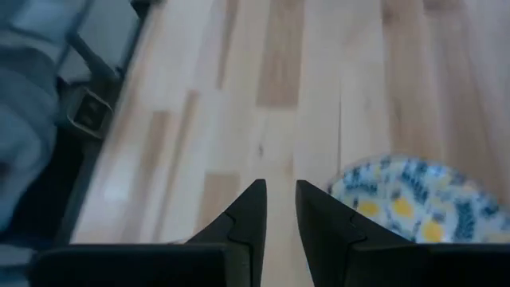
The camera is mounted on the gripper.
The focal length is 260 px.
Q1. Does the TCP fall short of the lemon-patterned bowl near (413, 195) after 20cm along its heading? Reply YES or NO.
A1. NO

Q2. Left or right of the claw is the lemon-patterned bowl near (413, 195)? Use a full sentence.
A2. To line up with the lemon-patterned bowl near (413, 195), the gripper must shift right.

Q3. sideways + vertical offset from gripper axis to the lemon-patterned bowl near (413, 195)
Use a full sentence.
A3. To line the gripper up with the lemon-patterned bowl near (413, 195) in its own frame, it should move 10.8cm right and 4.7cm down.

